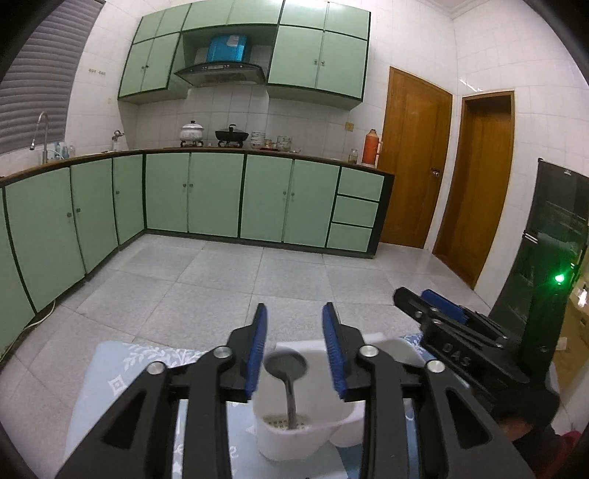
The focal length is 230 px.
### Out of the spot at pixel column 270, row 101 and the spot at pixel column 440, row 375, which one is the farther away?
spot at pixel column 270, row 101

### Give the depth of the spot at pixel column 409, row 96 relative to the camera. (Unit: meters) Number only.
1.80

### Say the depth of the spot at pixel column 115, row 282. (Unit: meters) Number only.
1.09

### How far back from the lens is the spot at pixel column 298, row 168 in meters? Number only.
1.64

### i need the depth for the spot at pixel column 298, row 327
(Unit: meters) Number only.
1.09

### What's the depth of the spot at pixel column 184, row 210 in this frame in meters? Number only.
1.75

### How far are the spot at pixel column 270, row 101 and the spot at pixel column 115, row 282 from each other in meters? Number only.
2.03

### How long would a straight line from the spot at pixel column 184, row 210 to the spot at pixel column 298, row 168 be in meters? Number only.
1.02

